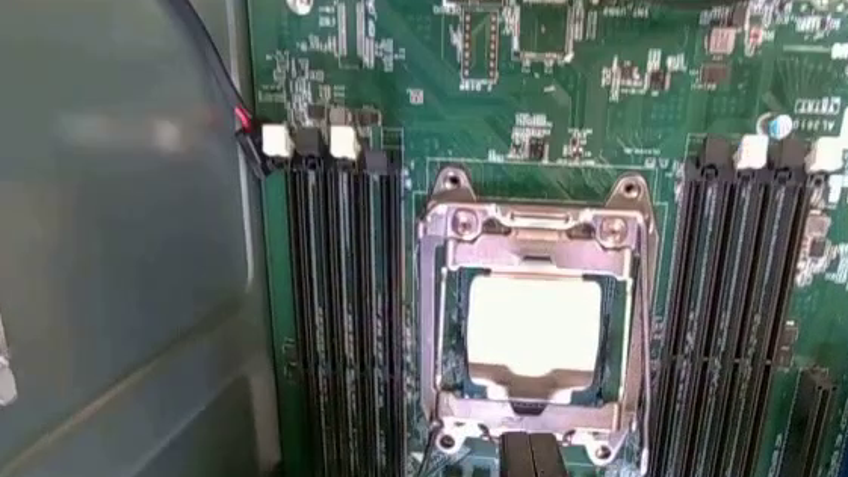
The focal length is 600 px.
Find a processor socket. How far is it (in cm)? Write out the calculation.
Position in the image: (535, 289)
Edges: (420, 312), (648, 321)
Apparent size = √((648 − 420)² + (321 − 312)²) = 228 px
Real size ≈ 7.7 cm
Distance = focal length × real size / apparent size = 600 × 7.7 / 228 = 20.3 cm
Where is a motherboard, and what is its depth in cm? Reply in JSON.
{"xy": [659, 236], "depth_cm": 19.1}
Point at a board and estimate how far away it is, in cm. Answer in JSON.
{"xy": [541, 82], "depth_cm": 18.0}
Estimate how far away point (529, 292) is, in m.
0.193
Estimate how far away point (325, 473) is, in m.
0.228
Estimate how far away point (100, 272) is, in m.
0.128
